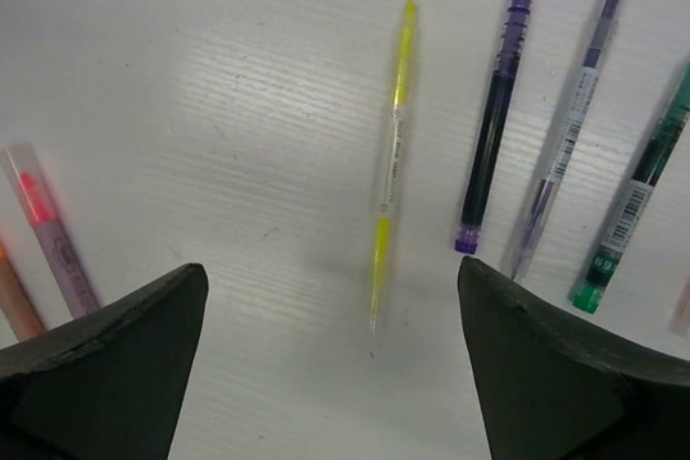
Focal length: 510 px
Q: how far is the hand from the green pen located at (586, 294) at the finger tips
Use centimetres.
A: 12.4 centimetres
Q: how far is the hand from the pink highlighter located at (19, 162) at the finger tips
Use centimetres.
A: 18.3 centimetres
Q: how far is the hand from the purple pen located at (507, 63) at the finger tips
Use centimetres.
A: 11.9 centimetres
